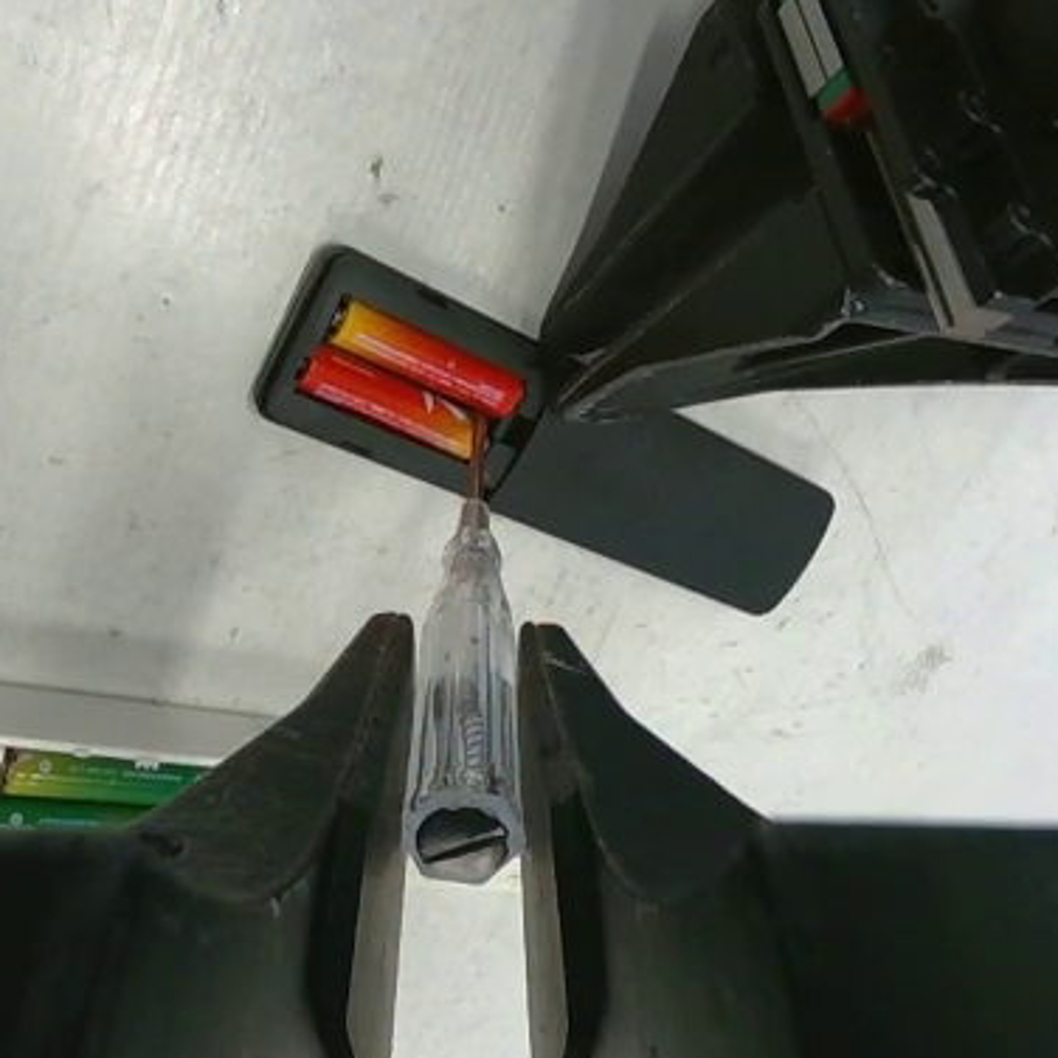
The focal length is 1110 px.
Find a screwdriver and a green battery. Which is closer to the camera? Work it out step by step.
Screwdriver: at (462, 823), depth ≈ 11.7 cm
Green battery: at (29, 775), depth ≈ 21.0 cm
Comparison: 11.7 < 21.0
Closer: screwdriver
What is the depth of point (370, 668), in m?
0.12
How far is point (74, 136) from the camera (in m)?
0.19
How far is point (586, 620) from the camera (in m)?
0.28
